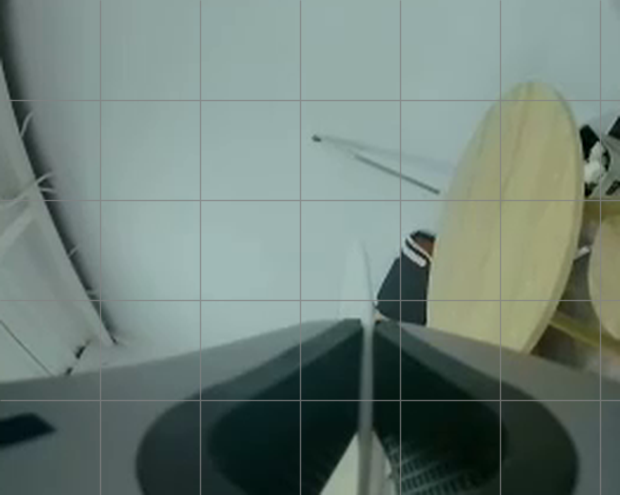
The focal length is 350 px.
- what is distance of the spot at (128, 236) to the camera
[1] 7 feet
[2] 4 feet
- 1
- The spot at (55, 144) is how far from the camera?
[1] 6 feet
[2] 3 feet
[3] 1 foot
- 1
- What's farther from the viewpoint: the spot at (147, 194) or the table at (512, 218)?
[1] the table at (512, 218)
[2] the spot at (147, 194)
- 2
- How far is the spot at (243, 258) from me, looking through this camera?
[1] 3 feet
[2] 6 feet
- 2
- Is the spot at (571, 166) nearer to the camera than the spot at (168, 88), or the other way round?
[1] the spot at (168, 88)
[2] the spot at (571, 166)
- 2
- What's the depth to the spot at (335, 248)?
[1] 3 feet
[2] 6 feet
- 2
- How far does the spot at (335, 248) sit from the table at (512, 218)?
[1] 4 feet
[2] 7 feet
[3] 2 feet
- 1
